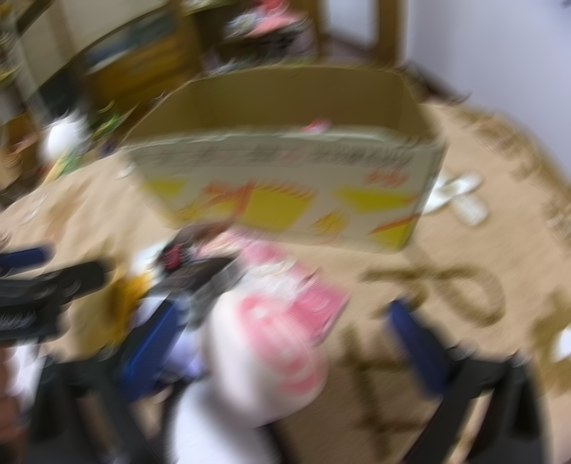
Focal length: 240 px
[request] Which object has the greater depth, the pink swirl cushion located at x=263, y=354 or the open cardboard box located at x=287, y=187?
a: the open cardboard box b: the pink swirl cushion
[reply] a: the open cardboard box
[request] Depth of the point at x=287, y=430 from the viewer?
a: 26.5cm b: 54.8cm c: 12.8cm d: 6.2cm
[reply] c: 12.8cm
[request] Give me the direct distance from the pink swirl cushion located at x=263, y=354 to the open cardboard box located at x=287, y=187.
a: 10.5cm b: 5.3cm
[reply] a: 10.5cm
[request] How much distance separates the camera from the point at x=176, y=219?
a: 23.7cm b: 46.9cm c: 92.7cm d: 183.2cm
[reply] a: 23.7cm
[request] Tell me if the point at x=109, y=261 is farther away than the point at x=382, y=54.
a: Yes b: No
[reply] b: No
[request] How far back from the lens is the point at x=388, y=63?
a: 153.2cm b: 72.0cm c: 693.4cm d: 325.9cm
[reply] a: 153.2cm
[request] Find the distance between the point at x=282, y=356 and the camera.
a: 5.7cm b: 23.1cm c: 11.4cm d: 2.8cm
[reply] c: 11.4cm
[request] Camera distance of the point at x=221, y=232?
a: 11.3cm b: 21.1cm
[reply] b: 21.1cm
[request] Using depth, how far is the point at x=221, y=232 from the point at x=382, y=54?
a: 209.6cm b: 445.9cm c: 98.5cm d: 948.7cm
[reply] a: 209.6cm
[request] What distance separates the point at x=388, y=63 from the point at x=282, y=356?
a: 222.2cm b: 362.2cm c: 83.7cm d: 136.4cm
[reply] a: 222.2cm
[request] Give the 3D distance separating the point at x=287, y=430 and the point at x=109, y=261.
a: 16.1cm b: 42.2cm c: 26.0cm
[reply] c: 26.0cm
